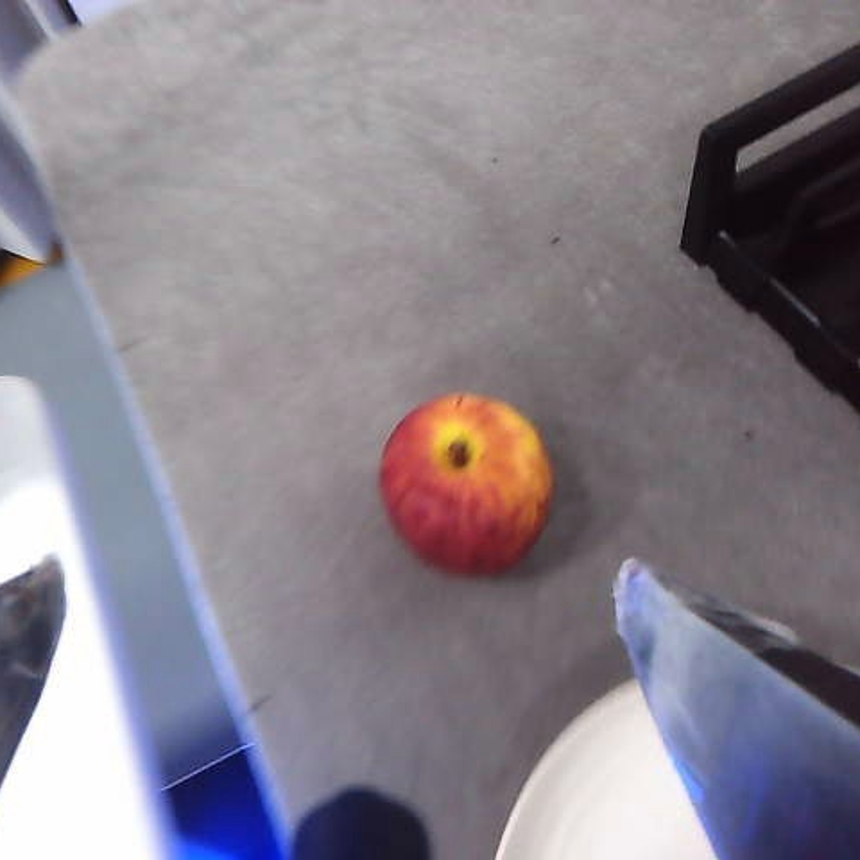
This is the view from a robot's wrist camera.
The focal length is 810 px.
Q1. am I lined up on the apple at 468,481 to within 4.4 centimeters
A1. No

Q2. How much up-down offset separates the rack at 817,269 from the TCP's approach line in the tool frame?
A2. Roughly 0.4 centimeters up.

Q3. fingertips to the yellow plate at 584,796, full move in tool frame pls
A3. 8.9 centimeters right, 16.6 centimeters down and 11.7 centimeters forward to get there.

Q4. Could you work out how far sideways the hand needs to shift to line up with the rack at 817,269?
A4. 21.9 centimeters right or so.

